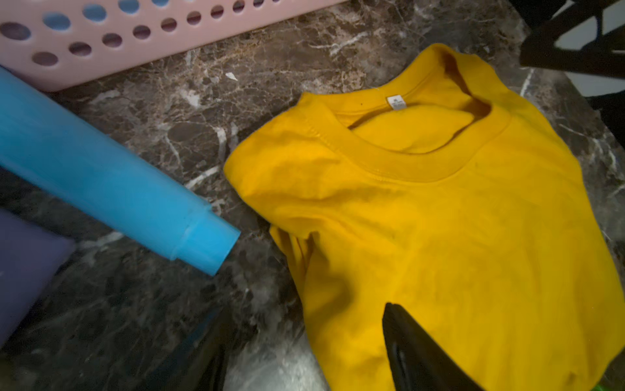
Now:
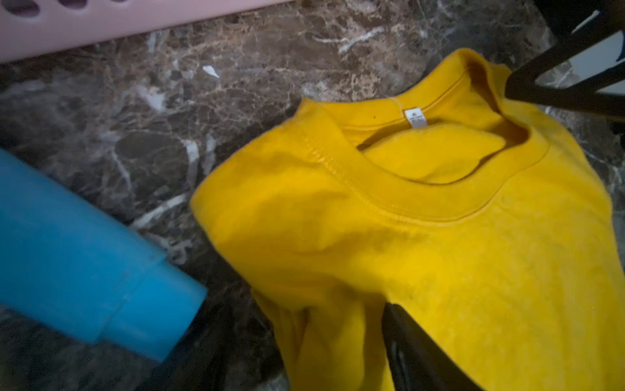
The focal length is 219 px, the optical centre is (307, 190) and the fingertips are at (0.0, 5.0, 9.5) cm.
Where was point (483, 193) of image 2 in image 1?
[457, 160]
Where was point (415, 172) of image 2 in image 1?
[396, 145]
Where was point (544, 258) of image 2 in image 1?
[517, 214]
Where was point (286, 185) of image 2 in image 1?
[292, 153]
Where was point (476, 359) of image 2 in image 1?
[454, 292]
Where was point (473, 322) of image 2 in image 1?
[451, 264]
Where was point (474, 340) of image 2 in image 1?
[452, 277]
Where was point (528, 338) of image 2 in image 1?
[501, 278]
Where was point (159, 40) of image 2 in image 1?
[193, 56]
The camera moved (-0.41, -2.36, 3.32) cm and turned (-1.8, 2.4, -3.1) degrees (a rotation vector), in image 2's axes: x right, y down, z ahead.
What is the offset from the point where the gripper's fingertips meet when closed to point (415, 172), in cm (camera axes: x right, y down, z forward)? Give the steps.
In image 1: (396, 145)
Lens distortion: small
With the camera's turn undone = (396, 145) rotated by (1.8, -2.4, 3.1) degrees = (388, 143)
Disparity in y = 143 − 172 = -29 px
Pixels from centre = 143 − 190 = -47 px
Depth = (focal length × move down − pixels from centre × move ahead) / disparity = (219 × (-2.36) − (-47) × 3.32) / (-29) = (-516.84 − (-156.04)) / (-29) = -360.8 / (-29) = 12.4 cm
Right of the camera = (x − centre x) × depth / focal length = (415 − 307) × 12.4 / 219 = 6.1 cm
Down from the camera = (y − centre y) × depth / focal length = (172 − 190) × 12.4 / 219 = -1.0 cm
Offset = (right, down, depth) − fingertips = (6.1, -1.0, 12.4) − (0.0, 5.0, 9.5) = (6.1, -6.0, 2.9) cm
Between the fingers? no
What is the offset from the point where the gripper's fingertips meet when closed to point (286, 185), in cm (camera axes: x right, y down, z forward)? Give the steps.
In image 1: (292, 153)
Lens distortion: small, but non-square pixels can throw off triangulation
Estimated depth ≈ 10.1 cm
Right of the camera = (x − centre x) × depth / focal length = (286 − 307) × 10.1 / 219 = -1.0 cm
Down from the camera = (y − centre y) × depth / focal length = (185 − 190) × 10.1 / 219 = -0.2 cm
Offset = (right, down, depth) − fingertips = (-1.0, -0.2, 10.1) − (0.0, 5.0, 9.5) = (-1.0, -5.2, 0.6) cm
Between the fingers? no
